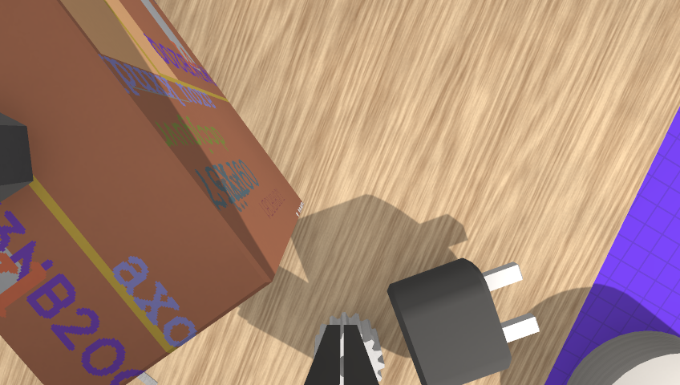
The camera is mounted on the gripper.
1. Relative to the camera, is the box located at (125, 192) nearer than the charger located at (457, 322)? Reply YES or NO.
YES
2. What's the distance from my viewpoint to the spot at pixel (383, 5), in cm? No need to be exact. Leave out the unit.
16
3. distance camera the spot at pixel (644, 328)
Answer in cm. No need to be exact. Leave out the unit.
18
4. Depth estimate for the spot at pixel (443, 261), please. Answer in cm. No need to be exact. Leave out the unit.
17
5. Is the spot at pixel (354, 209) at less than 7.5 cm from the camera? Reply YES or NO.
NO
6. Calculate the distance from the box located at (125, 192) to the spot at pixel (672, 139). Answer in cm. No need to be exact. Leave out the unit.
20
